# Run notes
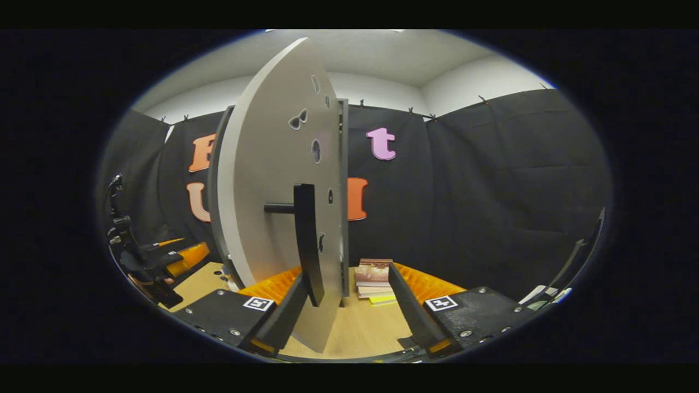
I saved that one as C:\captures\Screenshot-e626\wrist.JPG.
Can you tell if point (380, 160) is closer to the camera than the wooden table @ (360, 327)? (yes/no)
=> no
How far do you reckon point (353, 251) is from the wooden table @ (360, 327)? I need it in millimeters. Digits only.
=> 525
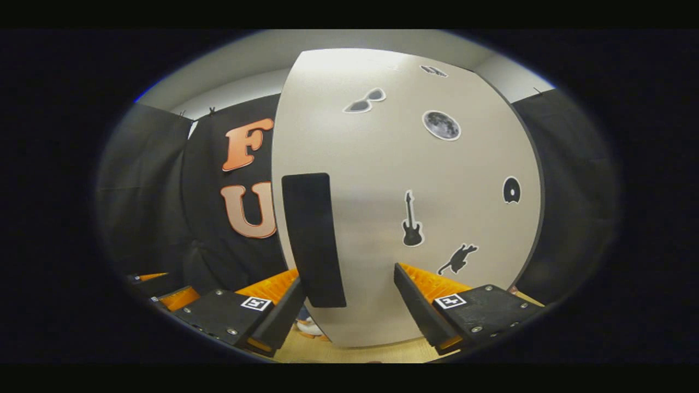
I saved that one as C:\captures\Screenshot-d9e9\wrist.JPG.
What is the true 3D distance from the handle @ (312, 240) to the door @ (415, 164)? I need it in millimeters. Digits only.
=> 123
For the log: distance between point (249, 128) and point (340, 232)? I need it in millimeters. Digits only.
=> 860
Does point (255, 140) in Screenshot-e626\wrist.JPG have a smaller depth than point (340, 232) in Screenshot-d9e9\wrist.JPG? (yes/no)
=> yes
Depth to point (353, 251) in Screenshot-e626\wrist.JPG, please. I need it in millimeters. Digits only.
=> 934
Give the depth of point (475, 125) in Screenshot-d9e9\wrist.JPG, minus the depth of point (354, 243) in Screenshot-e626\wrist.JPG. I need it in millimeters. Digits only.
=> -769
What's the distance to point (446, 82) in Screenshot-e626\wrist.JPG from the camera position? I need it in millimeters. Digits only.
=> 1298
